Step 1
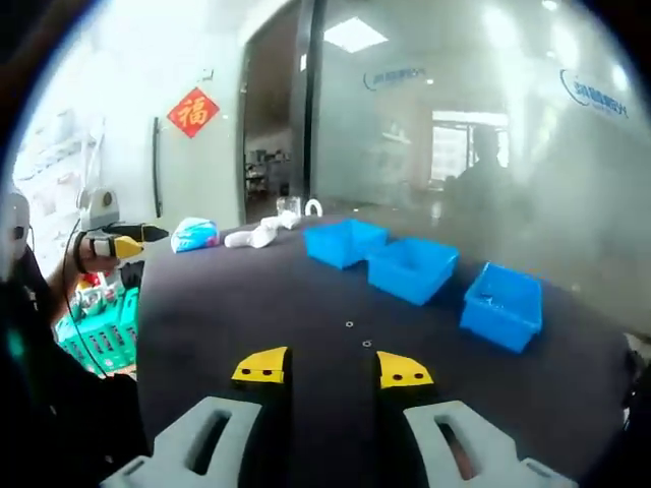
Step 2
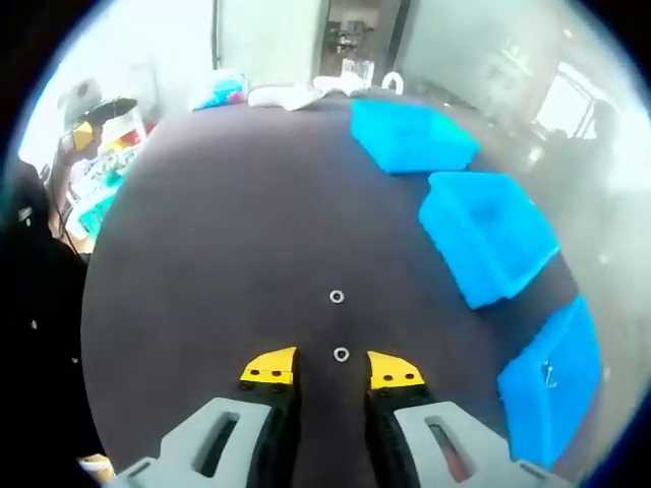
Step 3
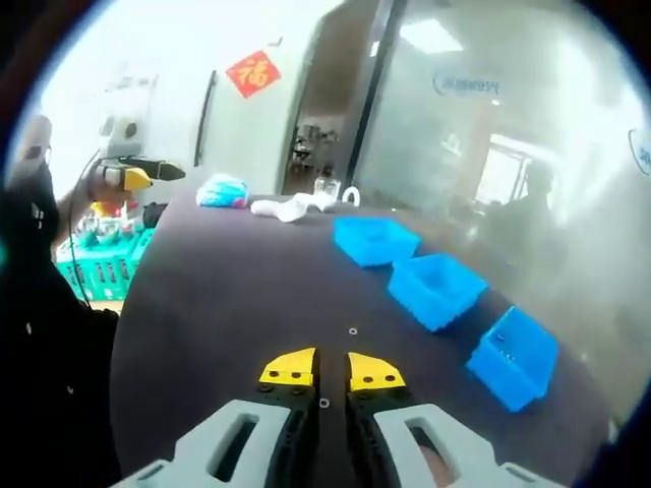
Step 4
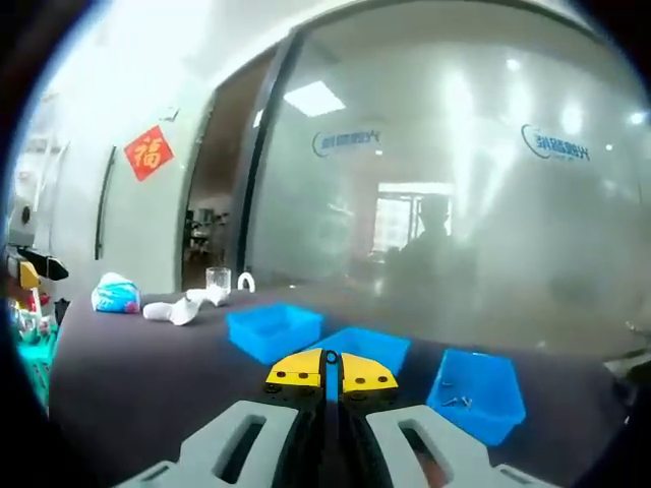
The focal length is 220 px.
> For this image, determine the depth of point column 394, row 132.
53.5 centimetres
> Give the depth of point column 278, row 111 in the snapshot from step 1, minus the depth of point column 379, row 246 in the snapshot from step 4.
59.1 centimetres
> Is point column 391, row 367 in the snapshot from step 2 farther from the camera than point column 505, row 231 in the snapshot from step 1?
no
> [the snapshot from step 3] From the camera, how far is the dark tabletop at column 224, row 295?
23.7 centimetres
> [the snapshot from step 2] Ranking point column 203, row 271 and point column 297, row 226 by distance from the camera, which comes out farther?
point column 297, row 226
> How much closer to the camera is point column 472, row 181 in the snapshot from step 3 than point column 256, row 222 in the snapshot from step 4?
33.2 centimetres
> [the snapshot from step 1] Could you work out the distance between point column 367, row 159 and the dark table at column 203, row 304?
65.1 centimetres
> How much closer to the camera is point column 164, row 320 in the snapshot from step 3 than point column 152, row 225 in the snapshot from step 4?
95.1 centimetres
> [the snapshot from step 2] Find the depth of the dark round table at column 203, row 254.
15.2 centimetres
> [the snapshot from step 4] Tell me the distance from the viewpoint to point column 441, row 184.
47.4 centimetres
